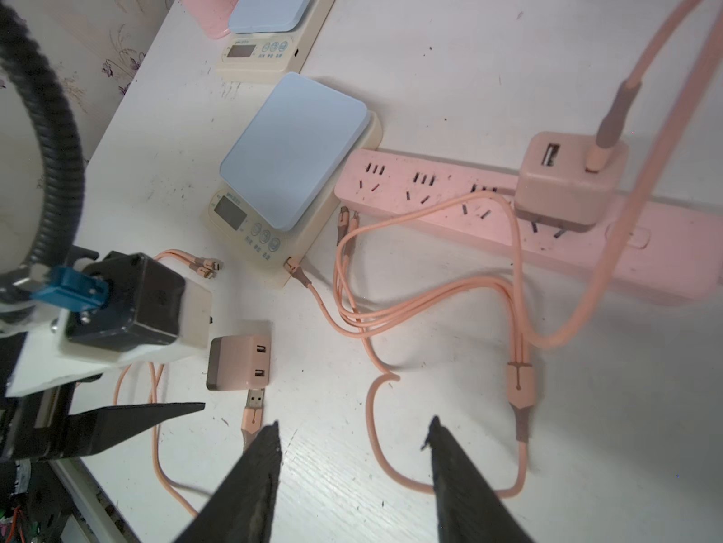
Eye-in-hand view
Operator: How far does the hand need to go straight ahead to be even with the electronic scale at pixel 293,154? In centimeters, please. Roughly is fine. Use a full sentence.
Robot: The gripper's remaining advance to be level with the electronic scale at pixel 293,154 is 23 cm.
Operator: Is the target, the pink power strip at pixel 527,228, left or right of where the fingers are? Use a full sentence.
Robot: Relative to my fingers, the pink power strip at pixel 527,228 is on my right.
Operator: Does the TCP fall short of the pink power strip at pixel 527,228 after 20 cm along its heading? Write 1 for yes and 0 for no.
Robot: 0
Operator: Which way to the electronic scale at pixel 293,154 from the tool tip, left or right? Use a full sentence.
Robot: With respect to the fingers, the electronic scale at pixel 293,154 is located on the left.
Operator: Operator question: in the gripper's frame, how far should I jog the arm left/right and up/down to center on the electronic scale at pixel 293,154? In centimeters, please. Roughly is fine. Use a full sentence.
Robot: It's 5 cm to the left and 5 cm up in the gripper's frame.
